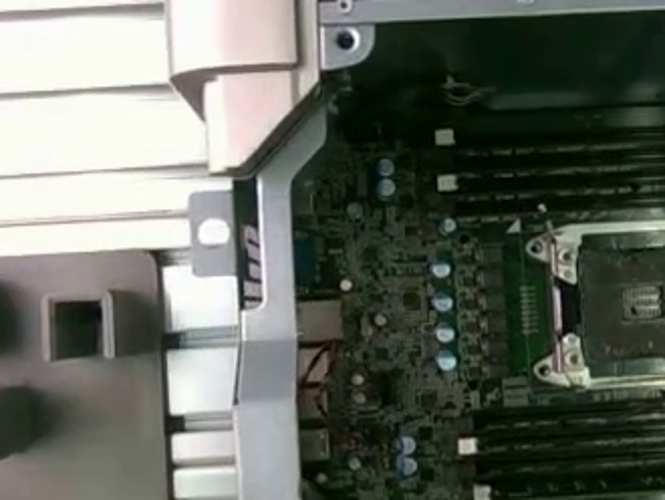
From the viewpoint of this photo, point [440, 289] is 14.1 inches away.
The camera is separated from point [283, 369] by 8.5 inches.
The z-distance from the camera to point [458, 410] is 14.0 inches.
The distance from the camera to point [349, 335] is 14.1 inches.
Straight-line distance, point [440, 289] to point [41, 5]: 9.2 inches.
